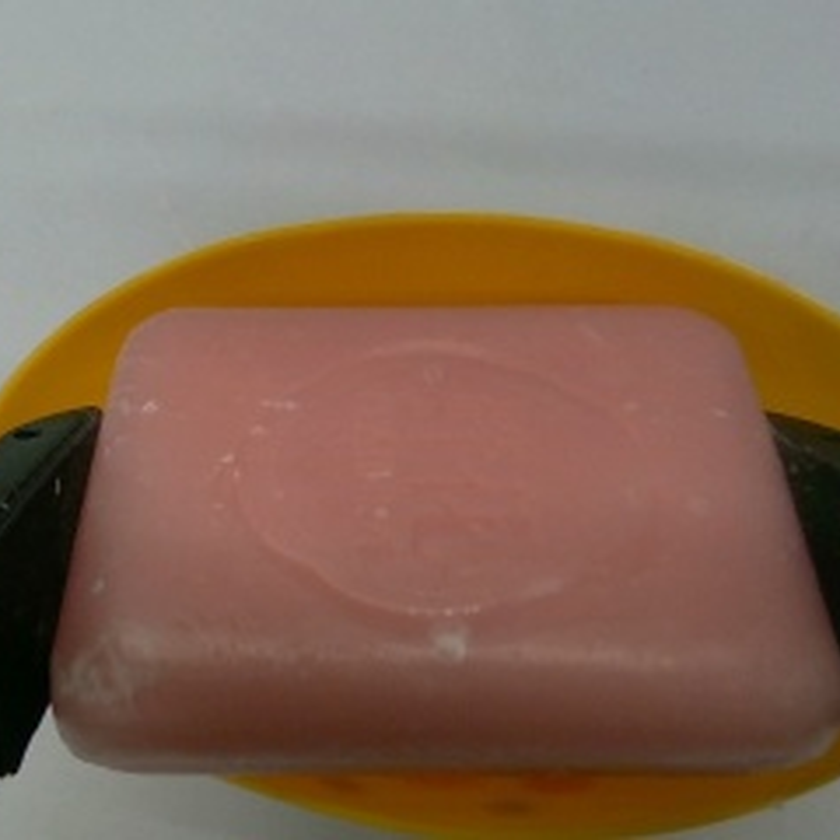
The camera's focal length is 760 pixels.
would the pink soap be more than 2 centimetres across Yes.
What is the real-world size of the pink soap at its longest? I'd guess 7.2 centimetres.
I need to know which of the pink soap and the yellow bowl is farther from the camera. I think the yellow bowl.
